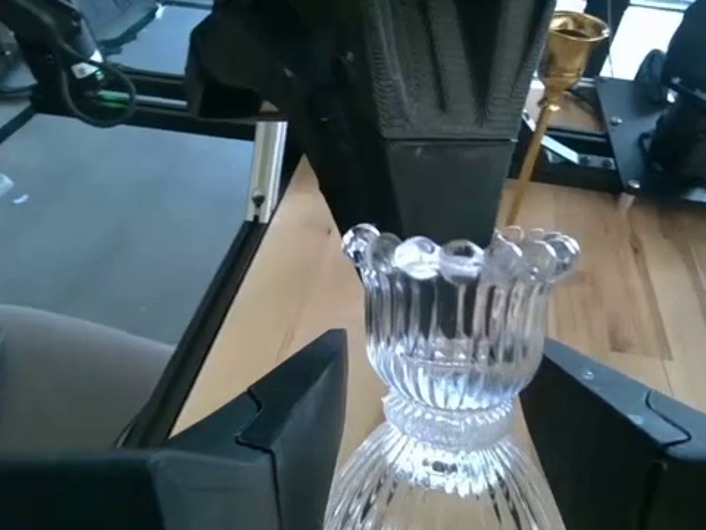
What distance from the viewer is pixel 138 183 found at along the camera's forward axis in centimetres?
171.8

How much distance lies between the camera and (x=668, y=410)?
2.49 inches

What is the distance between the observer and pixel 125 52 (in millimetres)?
2399

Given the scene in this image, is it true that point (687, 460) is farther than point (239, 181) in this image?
No

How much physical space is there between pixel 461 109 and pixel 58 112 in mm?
542

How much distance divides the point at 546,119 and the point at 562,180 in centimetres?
19.9

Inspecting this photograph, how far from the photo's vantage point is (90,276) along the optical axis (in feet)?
4.71

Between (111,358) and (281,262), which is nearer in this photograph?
(281,262)

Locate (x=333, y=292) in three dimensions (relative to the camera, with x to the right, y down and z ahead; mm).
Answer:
(-14, 20, 359)

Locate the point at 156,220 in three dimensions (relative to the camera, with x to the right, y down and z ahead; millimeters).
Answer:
(-629, -145, 1591)

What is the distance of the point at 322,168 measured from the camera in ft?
0.35

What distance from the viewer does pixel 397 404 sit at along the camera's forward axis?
88 mm

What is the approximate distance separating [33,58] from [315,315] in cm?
38.0

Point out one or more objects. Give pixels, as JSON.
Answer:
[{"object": "clear glass candle stick holder", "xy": [458, 331]}]

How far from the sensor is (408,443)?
90 mm

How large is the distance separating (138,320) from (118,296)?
0.362 feet

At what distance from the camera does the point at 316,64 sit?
100mm
